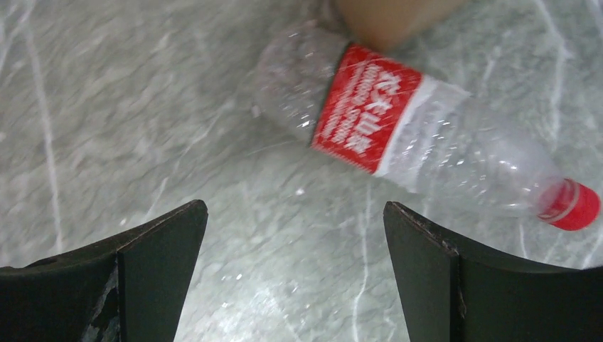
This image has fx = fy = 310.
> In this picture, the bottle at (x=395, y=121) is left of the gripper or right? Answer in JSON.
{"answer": "right"}
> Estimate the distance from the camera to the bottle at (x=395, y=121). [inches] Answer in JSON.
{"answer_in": 7.1}
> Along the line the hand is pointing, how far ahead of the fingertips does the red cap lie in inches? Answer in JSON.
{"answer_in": 0.8}
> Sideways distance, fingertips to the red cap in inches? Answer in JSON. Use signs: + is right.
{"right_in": 6.8}
